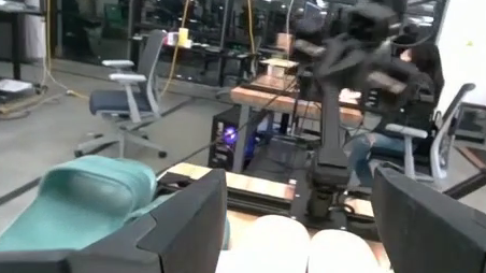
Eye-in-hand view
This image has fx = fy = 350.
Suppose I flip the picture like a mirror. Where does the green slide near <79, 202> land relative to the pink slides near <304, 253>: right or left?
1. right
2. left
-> 1
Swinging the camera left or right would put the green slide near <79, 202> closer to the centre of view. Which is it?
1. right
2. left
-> 2
